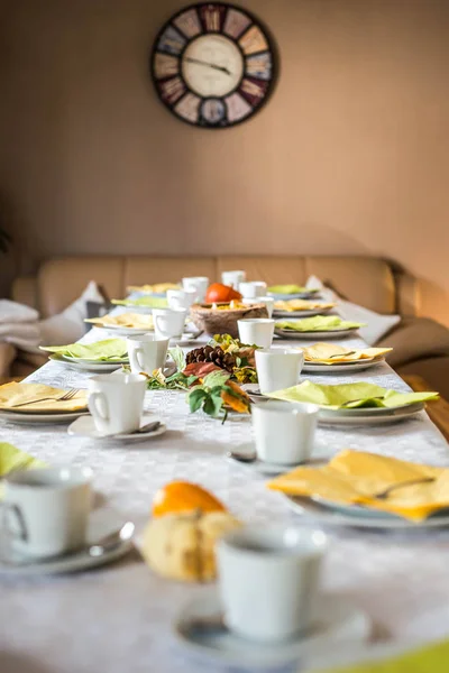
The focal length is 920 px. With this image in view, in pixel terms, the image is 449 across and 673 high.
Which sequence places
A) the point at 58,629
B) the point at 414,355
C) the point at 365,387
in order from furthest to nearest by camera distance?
the point at 414,355 > the point at 365,387 > the point at 58,629

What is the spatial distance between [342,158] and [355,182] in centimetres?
14

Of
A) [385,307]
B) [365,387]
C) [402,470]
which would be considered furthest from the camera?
[385,307]

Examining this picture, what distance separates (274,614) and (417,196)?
4415 millimetres

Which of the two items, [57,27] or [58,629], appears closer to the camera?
[58,629]

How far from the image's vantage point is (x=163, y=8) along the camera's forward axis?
4.66 metres

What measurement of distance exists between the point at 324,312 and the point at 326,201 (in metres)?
2.07

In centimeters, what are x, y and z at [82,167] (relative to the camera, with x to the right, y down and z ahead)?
(-74, -88, 480)

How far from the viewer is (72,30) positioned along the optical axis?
4688 millimetres

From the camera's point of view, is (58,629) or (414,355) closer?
(58,629)

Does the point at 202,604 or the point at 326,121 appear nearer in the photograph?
the point at 202,604

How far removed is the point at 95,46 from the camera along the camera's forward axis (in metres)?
4.70

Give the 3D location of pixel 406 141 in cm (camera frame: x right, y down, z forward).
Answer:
(94, -101, 479)

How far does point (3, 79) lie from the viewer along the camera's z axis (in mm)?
4730

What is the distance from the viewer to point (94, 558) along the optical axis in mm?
773

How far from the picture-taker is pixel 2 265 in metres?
4.86

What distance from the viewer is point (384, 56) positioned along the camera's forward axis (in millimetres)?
4719

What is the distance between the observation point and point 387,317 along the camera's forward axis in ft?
13.3

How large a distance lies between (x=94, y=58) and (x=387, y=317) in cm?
203

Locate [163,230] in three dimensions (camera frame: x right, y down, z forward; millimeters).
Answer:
(-321, -557, 4855)

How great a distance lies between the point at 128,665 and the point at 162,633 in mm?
51

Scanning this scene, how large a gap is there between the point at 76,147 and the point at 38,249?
0.57m

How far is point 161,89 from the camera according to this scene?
15.4 feet
